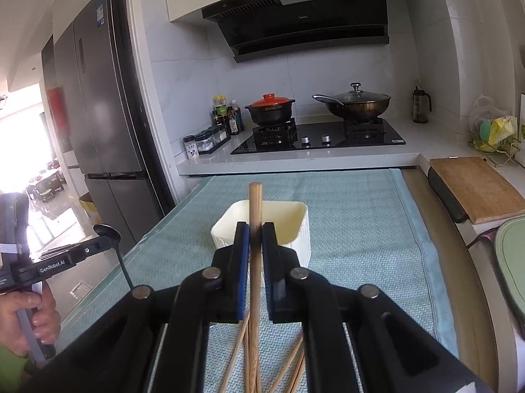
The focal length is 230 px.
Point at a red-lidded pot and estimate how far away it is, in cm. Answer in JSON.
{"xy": [271, 111], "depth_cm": 103.6}
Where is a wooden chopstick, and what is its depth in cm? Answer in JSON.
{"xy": [235, 350], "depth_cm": 27.3}
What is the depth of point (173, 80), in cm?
101.5
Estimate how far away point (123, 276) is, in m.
0.464
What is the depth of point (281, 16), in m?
0.950
